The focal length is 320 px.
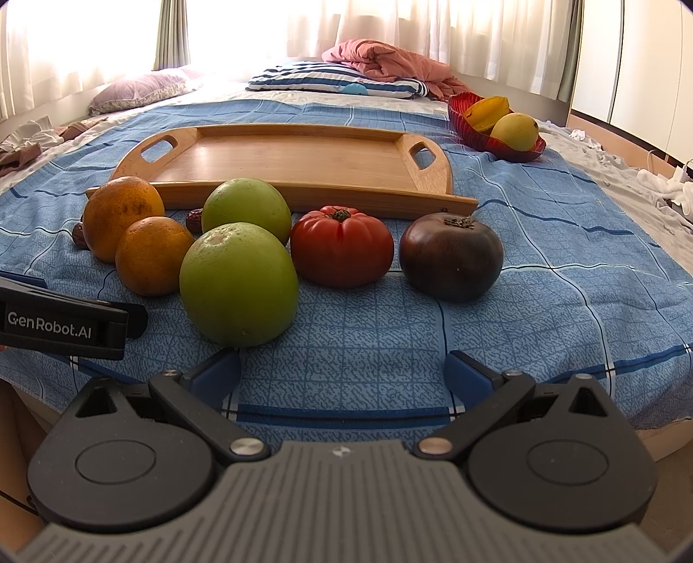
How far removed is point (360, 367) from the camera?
14.9 cm

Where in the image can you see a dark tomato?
(451,256)

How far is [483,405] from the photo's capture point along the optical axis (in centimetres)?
6.9

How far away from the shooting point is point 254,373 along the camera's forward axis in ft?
0.474

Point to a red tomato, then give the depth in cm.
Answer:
[342,247], 17.7 cm

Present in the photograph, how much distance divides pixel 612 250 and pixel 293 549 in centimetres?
39.8

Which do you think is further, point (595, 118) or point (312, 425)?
point (595, 118)

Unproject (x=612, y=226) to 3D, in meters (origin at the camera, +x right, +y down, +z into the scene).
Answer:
(0.355, -0.065, 0.313)

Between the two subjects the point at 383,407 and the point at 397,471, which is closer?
the point at 397,471

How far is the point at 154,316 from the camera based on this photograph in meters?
0.161

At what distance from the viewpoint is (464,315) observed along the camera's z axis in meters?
0.174

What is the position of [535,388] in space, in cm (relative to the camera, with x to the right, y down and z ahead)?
(5.5, 3.2, 7.7)

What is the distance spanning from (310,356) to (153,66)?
192.7cm

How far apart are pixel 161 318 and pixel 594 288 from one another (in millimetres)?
287

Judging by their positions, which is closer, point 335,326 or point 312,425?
point 312,425

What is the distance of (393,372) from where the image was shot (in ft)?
0.486

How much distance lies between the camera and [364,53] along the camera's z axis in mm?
1013

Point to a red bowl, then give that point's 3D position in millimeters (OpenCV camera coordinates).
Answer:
(472, 130), at (237, -266, 517)

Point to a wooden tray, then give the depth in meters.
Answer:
[282,160], 0.362 meters

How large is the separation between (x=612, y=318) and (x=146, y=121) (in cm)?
85.3

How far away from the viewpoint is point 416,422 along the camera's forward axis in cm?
13.2
